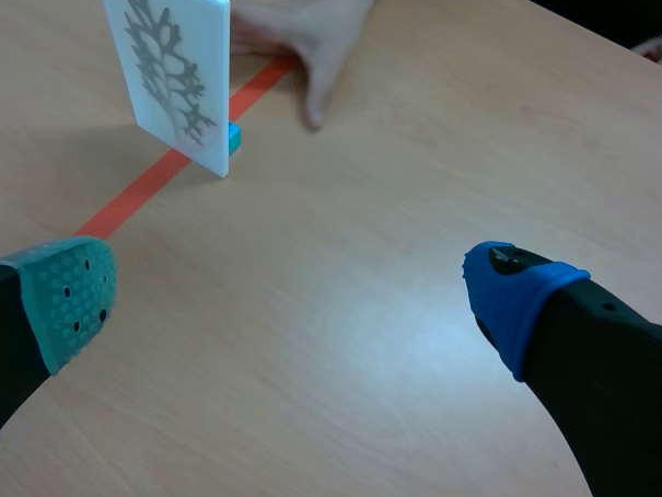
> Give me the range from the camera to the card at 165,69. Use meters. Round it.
about 0.28 meters
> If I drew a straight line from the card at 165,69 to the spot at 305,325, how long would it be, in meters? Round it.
about 0.20 meters
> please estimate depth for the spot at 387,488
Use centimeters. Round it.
about 27 centimeters
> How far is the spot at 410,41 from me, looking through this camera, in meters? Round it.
about 0.46 meters
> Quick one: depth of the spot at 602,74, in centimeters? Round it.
about 48 centimeters
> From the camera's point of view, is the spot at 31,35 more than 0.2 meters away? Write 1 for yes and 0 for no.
1
